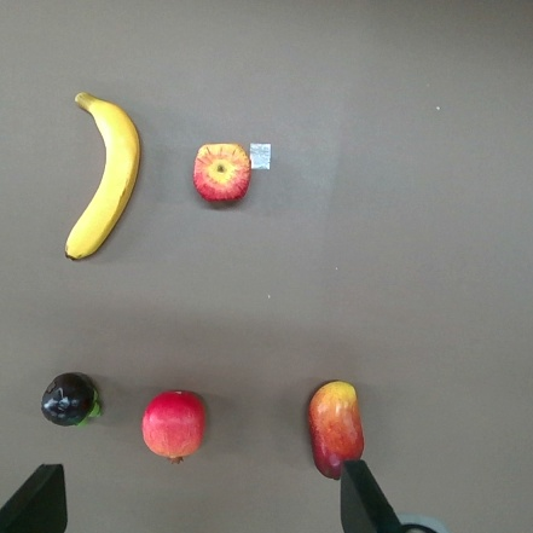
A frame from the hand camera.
gripper lateral delta to the fruit @ (332, 413): right: 12.5 centimetres
the banana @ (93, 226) lateral side relative to the gripper: left
gripper tip distance to the apple @ (222, 163): 39.1 centimetres
the fruit @ (332, 413) depth: 55.5 centimetres
the banana observed depth: 54.0 centimetres
